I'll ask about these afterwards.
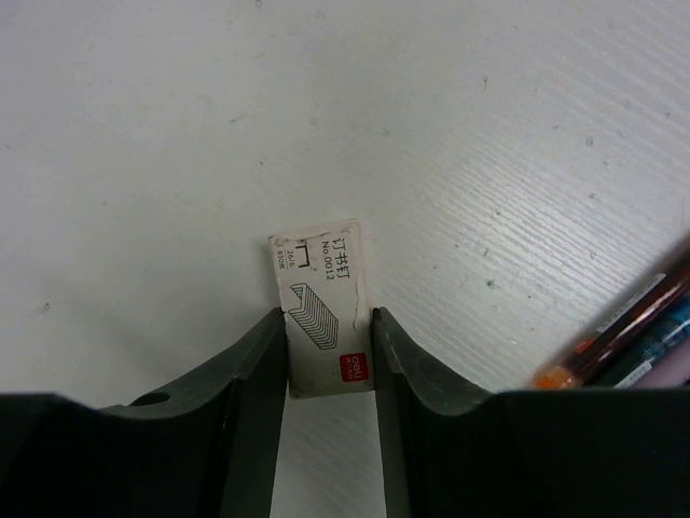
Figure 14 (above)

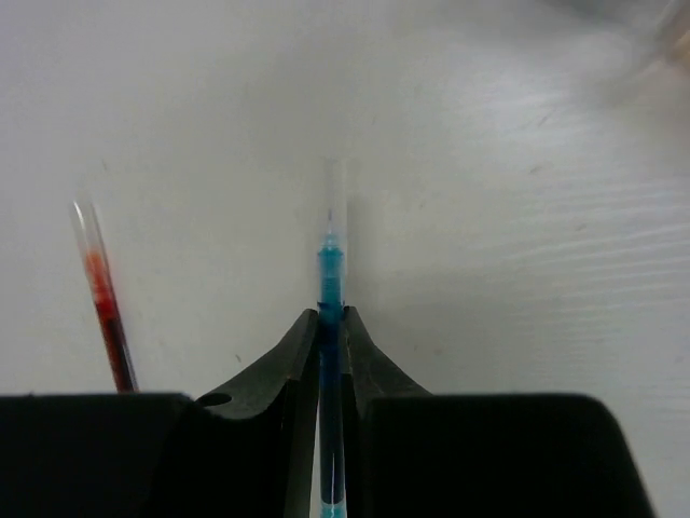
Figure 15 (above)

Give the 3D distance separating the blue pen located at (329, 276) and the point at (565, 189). 4.2 in.
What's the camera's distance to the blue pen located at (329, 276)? 7.9 in.
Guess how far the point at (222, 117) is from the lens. 8.4 in.
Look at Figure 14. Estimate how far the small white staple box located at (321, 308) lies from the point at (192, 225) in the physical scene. 2.3 in.
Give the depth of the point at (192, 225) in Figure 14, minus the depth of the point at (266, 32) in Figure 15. -1.9 in.
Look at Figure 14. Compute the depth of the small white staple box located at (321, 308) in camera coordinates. 5.5 in.
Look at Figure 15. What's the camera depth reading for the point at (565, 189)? 6.6 in.
